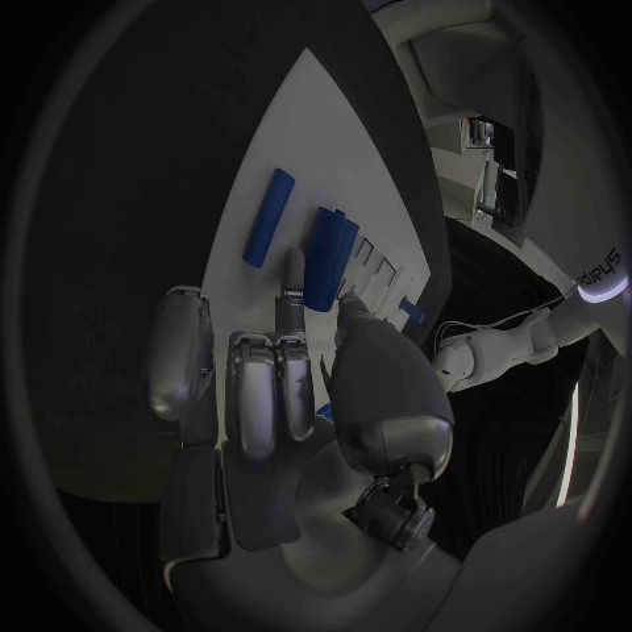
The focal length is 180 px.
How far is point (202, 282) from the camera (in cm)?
10.5
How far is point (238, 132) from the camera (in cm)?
7.7
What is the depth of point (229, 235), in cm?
10.1
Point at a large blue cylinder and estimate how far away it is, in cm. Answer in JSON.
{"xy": [332, 237], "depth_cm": 11.5}
